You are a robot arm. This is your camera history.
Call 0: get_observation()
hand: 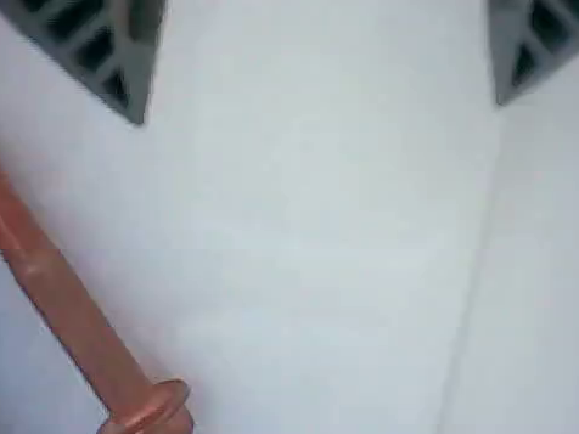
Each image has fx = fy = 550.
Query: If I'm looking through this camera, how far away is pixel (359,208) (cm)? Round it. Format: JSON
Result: {"value_cm": 21}
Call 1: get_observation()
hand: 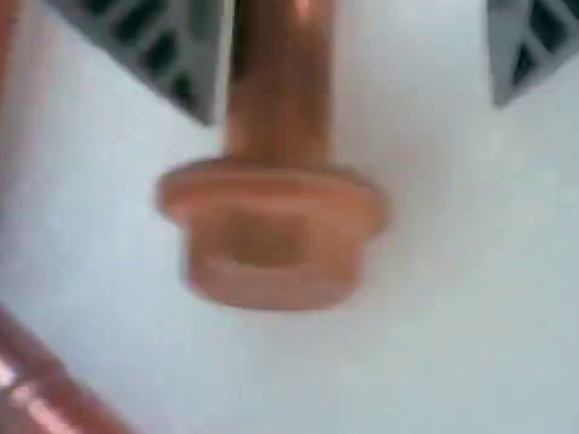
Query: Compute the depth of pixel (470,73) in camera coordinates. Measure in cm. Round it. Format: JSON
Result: {"value_cm": 12}
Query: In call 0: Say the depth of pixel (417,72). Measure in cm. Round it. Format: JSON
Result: {"value_cm": 22}
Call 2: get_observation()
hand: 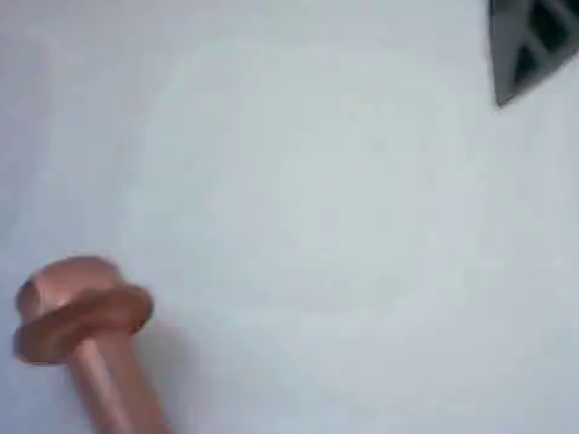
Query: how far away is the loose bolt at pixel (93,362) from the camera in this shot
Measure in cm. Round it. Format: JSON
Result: {"value_cm": 18}
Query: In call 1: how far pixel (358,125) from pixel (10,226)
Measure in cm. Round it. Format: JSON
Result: {"value_cm": 7}
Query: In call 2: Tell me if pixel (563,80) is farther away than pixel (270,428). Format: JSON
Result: {"value": false}
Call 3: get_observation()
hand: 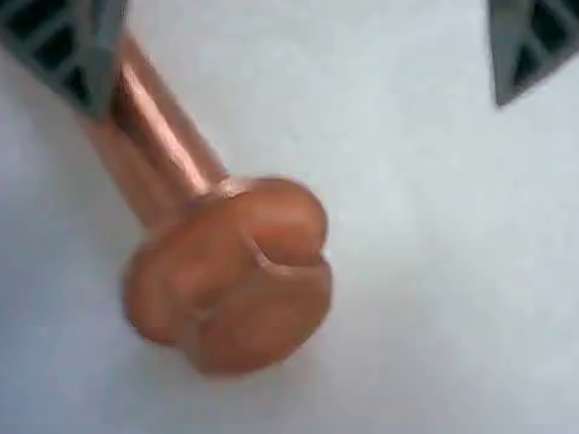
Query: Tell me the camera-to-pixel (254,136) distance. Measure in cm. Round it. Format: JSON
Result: {"value_cm": 13}
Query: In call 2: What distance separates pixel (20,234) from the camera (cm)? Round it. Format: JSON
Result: {"value_cm": 20}
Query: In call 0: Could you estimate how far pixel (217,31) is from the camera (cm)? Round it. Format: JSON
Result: {"value_cm": 23}
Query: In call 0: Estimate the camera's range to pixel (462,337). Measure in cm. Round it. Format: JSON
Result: {"value_cm": 21}
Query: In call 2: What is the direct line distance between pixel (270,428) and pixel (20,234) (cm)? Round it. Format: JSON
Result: {"value_cm": 14}
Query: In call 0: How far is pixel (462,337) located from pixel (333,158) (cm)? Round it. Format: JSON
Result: {"value_cm": 8}
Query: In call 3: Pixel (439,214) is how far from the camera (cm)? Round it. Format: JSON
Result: {"value_cm": 12}
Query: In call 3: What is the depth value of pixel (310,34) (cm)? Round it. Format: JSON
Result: {"value_cm": 11}
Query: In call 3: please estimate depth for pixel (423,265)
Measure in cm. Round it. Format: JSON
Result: {"value_cm": 13}
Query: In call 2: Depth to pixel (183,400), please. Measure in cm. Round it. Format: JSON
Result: {"value_cm": 25}
